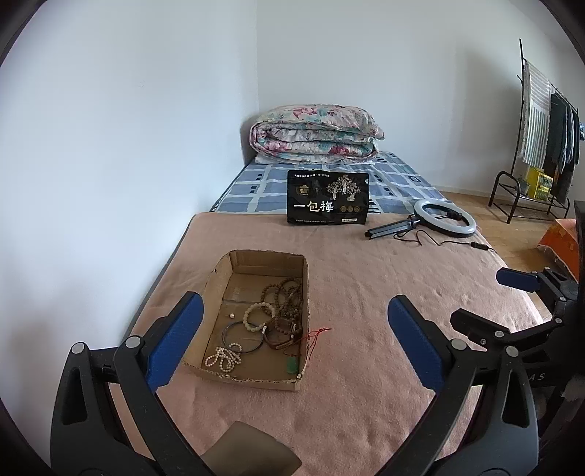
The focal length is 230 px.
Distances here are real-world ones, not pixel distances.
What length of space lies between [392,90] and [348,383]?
1.790 meters

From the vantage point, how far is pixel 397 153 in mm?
1596

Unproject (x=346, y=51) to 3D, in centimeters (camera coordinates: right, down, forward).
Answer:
(38.6, -129.4, 120.9)

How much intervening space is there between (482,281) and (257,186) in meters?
0.904

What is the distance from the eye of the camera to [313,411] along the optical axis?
0.244 metres

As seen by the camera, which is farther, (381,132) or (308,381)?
(381,132)

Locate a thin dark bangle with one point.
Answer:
[243,337]

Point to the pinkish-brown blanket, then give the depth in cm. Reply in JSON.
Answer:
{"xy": [365, 293], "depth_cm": 43.4}

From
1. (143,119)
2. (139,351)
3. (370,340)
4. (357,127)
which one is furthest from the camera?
(357,127)

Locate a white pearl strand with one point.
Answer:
[223,357]

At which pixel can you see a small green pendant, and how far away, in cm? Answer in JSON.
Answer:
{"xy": [291, 364], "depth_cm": 30.4}

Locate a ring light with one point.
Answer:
(444, 216)

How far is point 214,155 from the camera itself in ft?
2.652

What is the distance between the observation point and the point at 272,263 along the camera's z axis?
46.0 cm

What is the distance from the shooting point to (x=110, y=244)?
12.69 inches

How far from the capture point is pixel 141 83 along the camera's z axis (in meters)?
0.331

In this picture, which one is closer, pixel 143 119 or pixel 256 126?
pixel 143 119

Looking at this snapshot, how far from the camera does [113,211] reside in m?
0.330

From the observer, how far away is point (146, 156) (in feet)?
1.364

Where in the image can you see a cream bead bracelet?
(257, 316)

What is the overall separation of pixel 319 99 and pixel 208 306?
1.559 m

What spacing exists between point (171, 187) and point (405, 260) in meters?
0.641

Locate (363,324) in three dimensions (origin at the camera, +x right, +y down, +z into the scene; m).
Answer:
(0.127, 0.170, 0.369)
